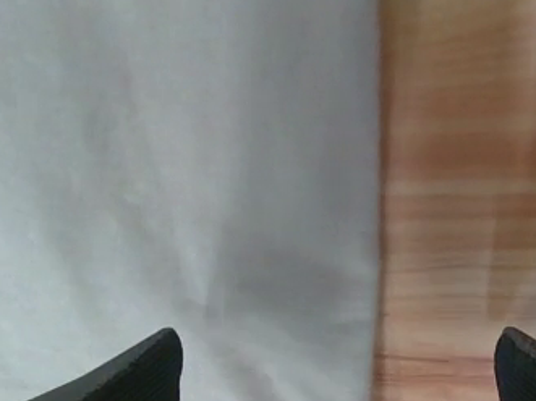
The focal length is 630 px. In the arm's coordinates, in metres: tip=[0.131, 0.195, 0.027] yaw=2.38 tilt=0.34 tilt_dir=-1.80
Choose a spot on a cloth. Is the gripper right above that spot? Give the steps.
Cloth: pixel (104, 84)
Spot straight below the gripper: (350, 314)
Offset right in the image ≈ -0.055 m
Offset up in the image ≈ 0.056 m
Image right, in the arm's axes = (cos(yaw), sin(yaw)) = (cos(2.38), sin(2.38)) = (-0.724, 0.690)
Image up, in the arm's axes = (-sin(yaw), cos(yaw)) = (-0.690, -0.724)
Move = offset right * image right + offset up * image up = -0.055 * (-0.724, 0.690) + 0.056 * (-0.690, -0.724) = (0.001, -0.078) m
New position = tip + move = (0.131, 0.195) + (0.001, -0.078) = (0.132, 0.117) m
Length of the move = sqrt(0.001^2 + (-0.078)^2) = 0.078 m
Lined up (within 0.02 m)? 0.078 >= 0.02, so no
